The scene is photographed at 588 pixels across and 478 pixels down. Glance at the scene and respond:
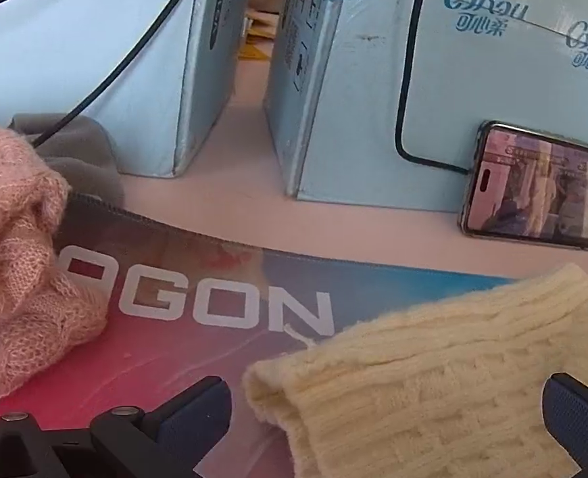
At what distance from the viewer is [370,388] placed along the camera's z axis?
0.553 feet

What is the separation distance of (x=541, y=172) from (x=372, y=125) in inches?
4.72

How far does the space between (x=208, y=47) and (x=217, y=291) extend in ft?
0.509

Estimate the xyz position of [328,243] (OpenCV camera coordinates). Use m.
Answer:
(0.019, 0.002, 0.281)

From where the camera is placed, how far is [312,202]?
1.038ft

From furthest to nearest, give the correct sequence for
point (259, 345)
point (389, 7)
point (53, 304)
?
1. point (389, 7)
2. point (259, 345)
3. point (53, 304)

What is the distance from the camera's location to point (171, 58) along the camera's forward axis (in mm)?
267

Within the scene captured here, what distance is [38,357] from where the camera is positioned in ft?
0.528

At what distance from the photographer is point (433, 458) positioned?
15.0 cm

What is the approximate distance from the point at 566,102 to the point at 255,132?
235mm

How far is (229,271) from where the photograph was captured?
0.786 ft

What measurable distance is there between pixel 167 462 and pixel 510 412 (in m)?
0.132

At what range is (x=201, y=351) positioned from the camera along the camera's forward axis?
0.645 ft

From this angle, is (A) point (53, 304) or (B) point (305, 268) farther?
(B) point (305, 268)

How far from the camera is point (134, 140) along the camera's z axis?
29.6 cm

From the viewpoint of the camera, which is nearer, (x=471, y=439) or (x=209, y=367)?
(x=471, y=439)

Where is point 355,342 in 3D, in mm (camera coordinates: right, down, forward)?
(23, 39, 184)

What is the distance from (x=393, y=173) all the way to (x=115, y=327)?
0.191 metres

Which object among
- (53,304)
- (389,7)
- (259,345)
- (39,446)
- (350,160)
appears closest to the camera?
(39,446)

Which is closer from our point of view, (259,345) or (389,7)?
(259,345)

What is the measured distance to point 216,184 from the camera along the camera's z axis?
31.8cm

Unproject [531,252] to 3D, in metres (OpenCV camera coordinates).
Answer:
(0.158, 0.008, 0.310)
